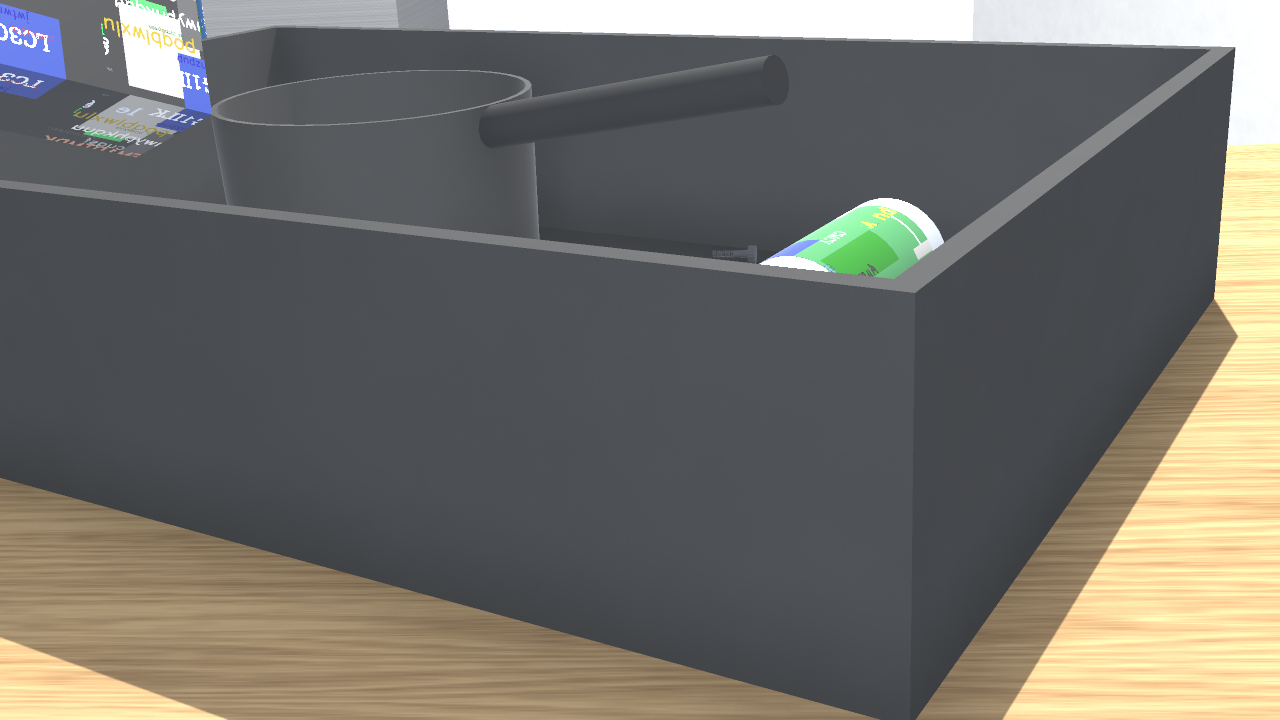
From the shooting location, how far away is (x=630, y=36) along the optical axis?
0.811 m

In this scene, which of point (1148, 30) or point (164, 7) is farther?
point (1148, 30)

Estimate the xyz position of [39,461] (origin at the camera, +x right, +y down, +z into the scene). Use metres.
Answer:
(-0.230, 0.039, 0.553)

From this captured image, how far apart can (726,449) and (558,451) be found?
56mm

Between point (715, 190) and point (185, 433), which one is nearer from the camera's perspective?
point (185, 433)

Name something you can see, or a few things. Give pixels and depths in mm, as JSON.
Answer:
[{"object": "bolt", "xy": [738, 254], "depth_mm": 787}]

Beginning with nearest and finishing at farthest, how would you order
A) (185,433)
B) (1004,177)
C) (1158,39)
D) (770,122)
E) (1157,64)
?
(185,433)
(1157,64)
(1004,177)
(770,122)
(1158,39)

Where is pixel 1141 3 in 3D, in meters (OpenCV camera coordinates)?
(1.744, -1.240, 5.027)

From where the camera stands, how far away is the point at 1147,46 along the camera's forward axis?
674 millimetres

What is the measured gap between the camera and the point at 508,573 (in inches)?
17.34

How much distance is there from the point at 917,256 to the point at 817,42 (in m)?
0.167

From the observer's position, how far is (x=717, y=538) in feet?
1.293

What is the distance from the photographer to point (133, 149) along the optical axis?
0.766m

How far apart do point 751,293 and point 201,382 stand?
0.217 meters

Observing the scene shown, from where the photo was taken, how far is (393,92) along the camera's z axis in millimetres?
856

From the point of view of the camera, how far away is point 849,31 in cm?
383.3

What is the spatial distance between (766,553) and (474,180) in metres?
0.389

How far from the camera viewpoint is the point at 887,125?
74.9 centimetres
